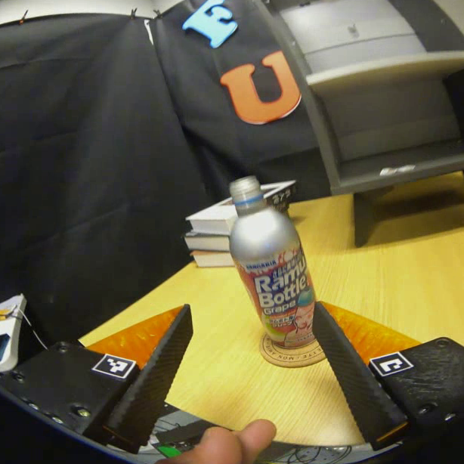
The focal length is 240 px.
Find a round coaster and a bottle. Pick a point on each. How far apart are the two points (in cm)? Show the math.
Round coaster: at (304, 356), depth ~ 20.7 cm
Bottle: at (264, 236), depth ~ 18.7 cm
Gap across the image ~ 16.4 cm
Depth gap = 20.7 - 18.7 = 2.0 cm
Straight-line distance = sqrt(gap across the image**2 + depth gap**2) = sqrt(16.4**2 + 2.0**2) = 16.5 cm
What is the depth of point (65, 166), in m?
0.648
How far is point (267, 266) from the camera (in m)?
0.188
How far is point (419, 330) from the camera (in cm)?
18.8
